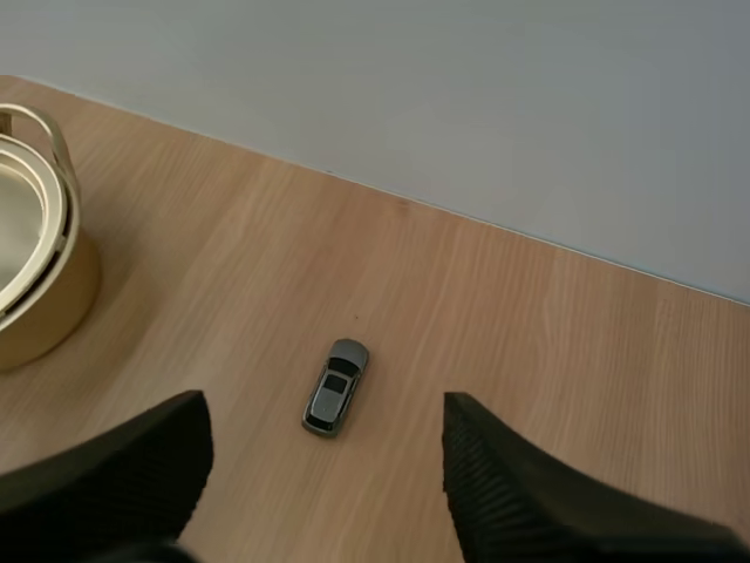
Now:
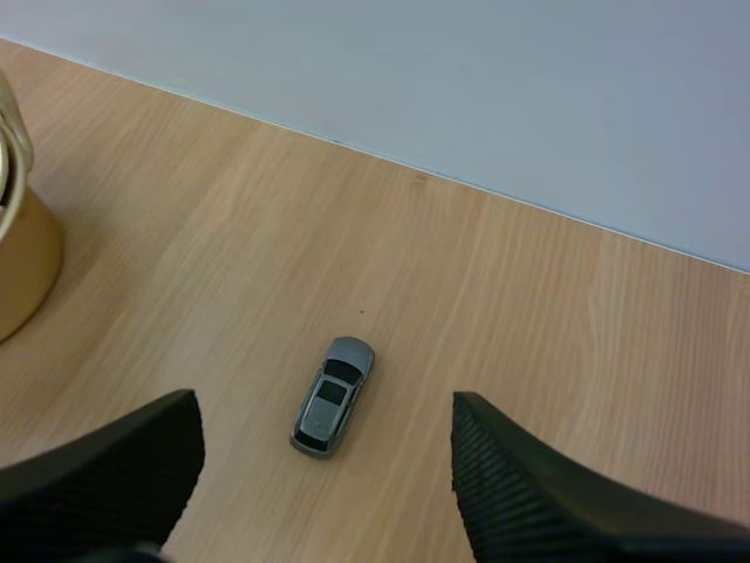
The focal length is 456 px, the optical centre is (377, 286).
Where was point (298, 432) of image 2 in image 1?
[308, 416]
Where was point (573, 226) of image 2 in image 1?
[532, 244]
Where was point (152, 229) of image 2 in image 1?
[176, 250]
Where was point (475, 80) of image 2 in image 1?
[447, 129]
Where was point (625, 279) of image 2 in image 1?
[573, 288]
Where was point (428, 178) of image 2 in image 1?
[410, 204]
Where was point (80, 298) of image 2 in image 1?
[117, 310]
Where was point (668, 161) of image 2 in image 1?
[601, 194]
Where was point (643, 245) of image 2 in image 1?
[589, 259]
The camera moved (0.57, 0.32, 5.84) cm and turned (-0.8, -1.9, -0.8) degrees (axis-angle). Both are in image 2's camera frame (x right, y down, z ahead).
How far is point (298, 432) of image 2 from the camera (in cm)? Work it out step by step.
Same point in image 1: (308, 416)
Lens distortion: small
Corrected for the turn = (308, 416) rotated by (0.8, 1.9, 0.8) degrees = (322, 408)
Disparity in x = 322 - 298 = 24 px
Pixels from centre = 322 - 377 = -55 px
Depth = (focal length * move right - pixels from centre * move ahead) / disparity = (456 * 0.57 - (-55) * 5.84) / 24 = (259.92 - (-321.2)) / 24 = 581.12 / 24 = 24.2 cm
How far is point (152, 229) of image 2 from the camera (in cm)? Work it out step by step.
Same point in image 1: (176, 250)
Lens distortion: small
Corrected for the turn = (176, 250) rotated by (0.8, 1.9, 0.8) degrees = (194, 241)
Disparity in x = 194 - 152 = 42 px
Pixels from centre = 194 - 377 = -183 px
Depth = (focal length * move right - pixels from centre * move ahead) / disparity = (456 * 0.57 - (-183) * 5.84) / 42 = (259.92 - (-1068.72)) / 42 = 1328.64 / 42 = 31.6 cm
